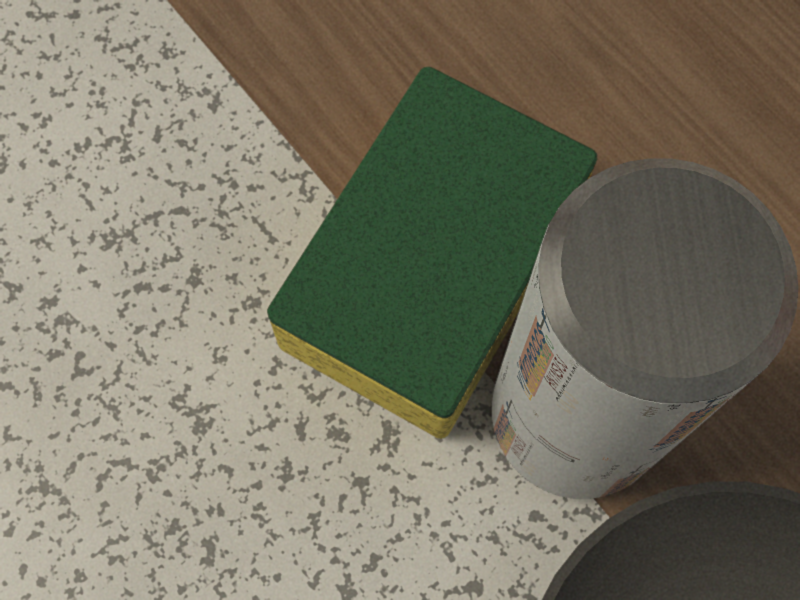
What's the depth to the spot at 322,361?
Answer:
35.0 centimetres.
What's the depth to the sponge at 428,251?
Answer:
34.3 centimetres.
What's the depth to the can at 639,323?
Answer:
23.3 centimetres.
